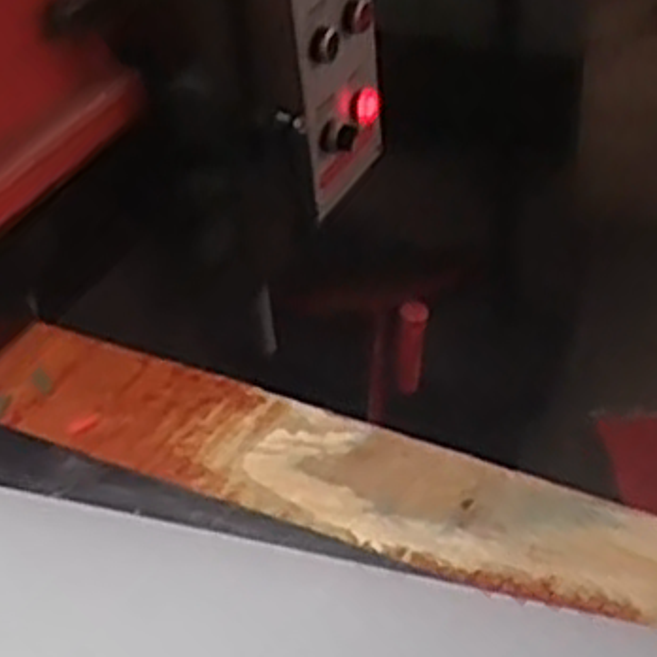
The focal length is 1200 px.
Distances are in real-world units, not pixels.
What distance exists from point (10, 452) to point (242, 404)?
5.79 inches

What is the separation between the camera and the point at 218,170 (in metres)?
0.996

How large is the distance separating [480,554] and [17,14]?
0.478 metres

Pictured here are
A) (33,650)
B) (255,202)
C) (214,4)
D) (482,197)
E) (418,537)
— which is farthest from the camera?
(482,197)

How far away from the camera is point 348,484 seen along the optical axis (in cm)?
73.1

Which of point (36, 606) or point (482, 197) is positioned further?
point (482, 197)

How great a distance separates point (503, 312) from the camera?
2272mm

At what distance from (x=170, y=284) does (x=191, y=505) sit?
36.4 centimetres

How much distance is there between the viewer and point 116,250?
1.014 meters

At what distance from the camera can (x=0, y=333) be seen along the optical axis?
0.886 metres

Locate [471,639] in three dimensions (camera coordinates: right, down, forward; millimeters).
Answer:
(66, 144, 544)

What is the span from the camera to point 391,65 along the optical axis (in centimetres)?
217.8

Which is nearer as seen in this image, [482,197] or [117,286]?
[117,286]

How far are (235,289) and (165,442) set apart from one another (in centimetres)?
30.5

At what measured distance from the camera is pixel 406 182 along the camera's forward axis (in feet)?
7.316

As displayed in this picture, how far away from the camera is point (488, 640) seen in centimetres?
54.3

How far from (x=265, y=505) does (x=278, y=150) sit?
368 millimetres

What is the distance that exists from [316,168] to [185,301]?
0.581 ft

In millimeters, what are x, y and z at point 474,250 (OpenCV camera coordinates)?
(272, -145, 2239)

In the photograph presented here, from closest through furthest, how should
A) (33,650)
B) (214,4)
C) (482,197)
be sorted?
(33,650) < (214,4) < (482,197)

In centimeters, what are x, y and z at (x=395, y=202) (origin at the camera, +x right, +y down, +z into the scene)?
(12.7, -23.4, 228.2)

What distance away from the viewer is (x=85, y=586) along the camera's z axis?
625 millimetres

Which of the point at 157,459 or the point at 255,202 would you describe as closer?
the point at 157,459
